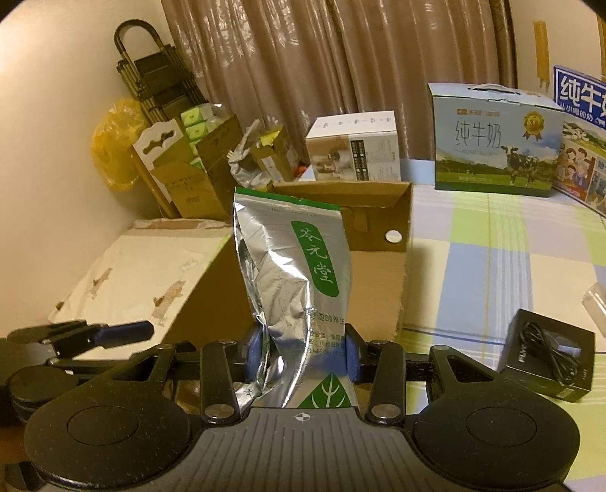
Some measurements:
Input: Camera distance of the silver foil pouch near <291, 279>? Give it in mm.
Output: 129 mm
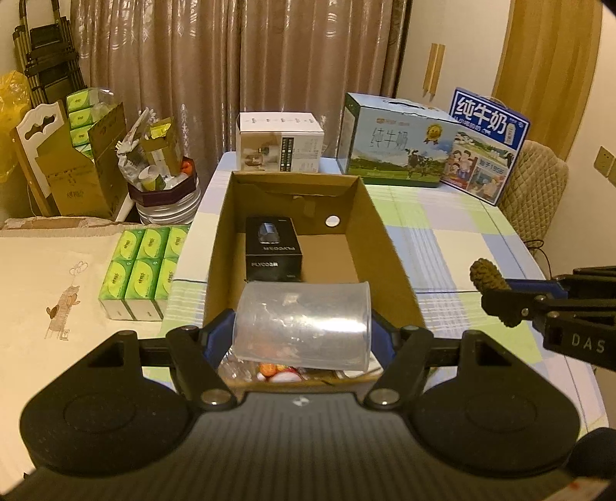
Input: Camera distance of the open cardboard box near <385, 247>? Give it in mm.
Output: 366 mm
